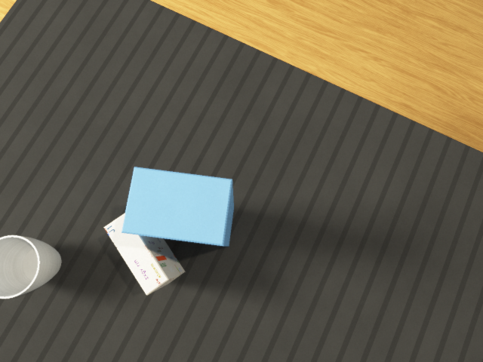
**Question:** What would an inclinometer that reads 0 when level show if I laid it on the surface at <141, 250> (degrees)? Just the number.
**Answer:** 0

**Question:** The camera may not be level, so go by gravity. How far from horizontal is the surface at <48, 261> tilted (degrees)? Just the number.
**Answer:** 84

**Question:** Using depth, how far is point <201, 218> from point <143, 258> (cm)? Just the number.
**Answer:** 8.0

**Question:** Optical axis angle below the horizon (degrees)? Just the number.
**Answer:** 79

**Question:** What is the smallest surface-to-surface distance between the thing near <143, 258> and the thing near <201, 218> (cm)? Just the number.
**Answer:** 0.5

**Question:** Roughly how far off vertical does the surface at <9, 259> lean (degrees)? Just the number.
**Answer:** 12

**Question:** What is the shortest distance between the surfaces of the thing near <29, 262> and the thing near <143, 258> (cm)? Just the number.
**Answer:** 6.3

